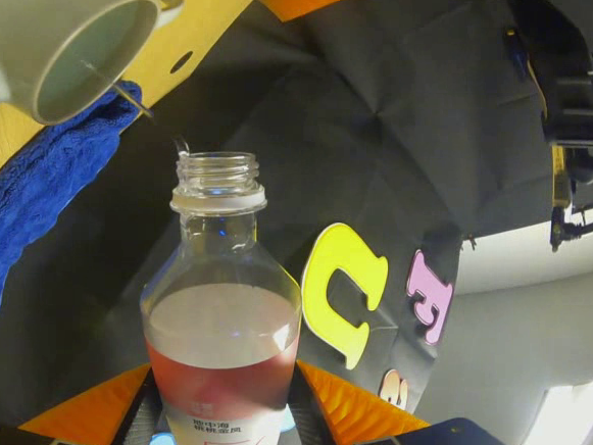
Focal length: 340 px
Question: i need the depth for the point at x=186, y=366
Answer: approximately 0.095 m

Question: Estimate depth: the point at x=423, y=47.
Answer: approximately 0.803 m

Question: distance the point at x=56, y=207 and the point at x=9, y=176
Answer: approximately 0.104 m

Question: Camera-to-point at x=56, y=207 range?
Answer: approximately 0.274 m

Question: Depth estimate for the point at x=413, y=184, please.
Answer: approximately 1.202 m

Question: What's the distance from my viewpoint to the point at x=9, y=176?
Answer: approximately 0.178 m

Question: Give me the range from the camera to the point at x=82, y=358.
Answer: approximately 0.352 m

